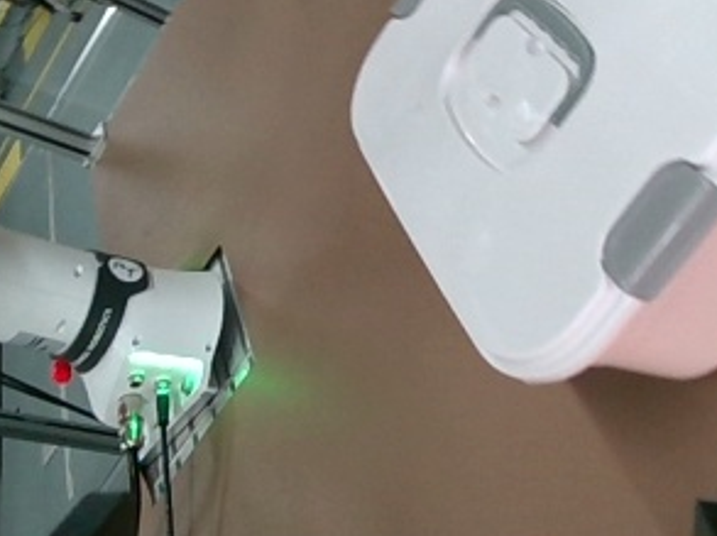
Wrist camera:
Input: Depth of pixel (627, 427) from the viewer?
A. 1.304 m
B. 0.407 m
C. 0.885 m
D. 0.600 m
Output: D.
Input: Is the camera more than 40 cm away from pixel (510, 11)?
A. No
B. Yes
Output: B.
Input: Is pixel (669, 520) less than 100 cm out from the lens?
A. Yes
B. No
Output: A.
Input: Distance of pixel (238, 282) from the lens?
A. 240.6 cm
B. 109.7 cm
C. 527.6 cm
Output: B.
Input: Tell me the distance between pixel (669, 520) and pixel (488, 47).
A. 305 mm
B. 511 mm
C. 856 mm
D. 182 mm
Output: A.
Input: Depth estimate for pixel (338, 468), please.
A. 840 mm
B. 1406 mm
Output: A.
